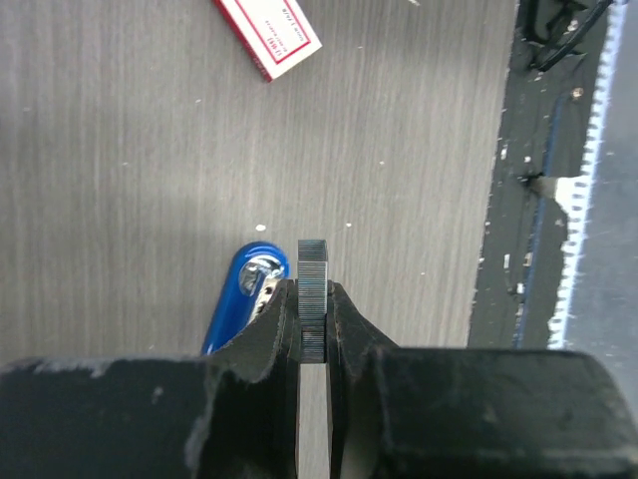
[INFO] distance from camera to point column 310, row 254: 10 centimeters.
[INFO] distance from camera to point column 360, row 153: 27 centimeters.
[INFO] distance from camera to point column 201, row 85: 22 centimeters.
[INFO] distance from camera to point column 15, row 153: 19 centimeters.
[INFO] distance from camera to point column 35, row 287: 20 centimeters.
[INFO] distance from camera to point column 524, row 330: 36 centimeters.
